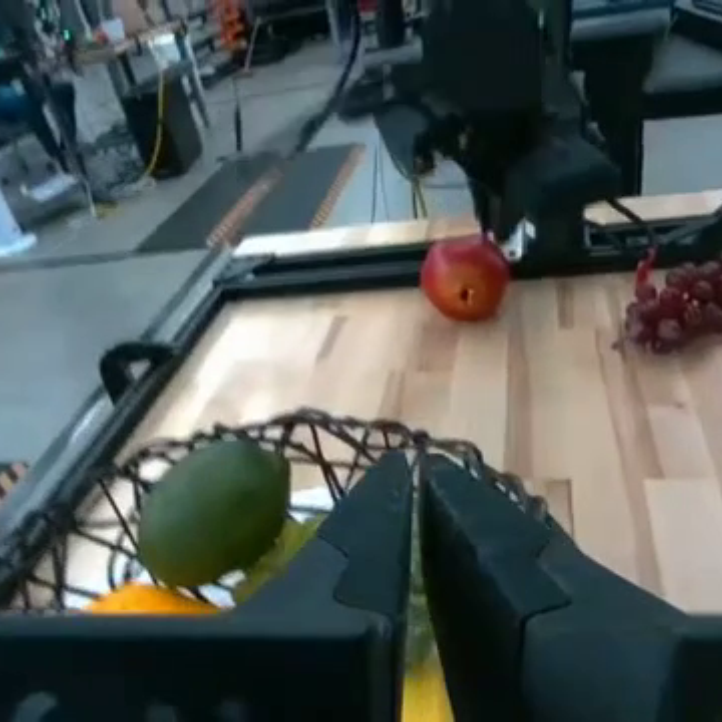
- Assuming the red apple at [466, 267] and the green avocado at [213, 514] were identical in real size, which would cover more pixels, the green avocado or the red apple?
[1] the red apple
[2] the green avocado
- 2
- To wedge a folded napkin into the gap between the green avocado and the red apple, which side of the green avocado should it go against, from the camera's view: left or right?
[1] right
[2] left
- 1
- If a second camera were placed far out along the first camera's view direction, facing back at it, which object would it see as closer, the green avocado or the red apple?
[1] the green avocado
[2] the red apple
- 2
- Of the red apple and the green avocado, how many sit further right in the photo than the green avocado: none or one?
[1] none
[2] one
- 2
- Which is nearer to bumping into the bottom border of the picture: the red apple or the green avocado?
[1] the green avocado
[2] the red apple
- 1
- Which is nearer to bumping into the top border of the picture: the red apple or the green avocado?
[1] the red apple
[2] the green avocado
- 1
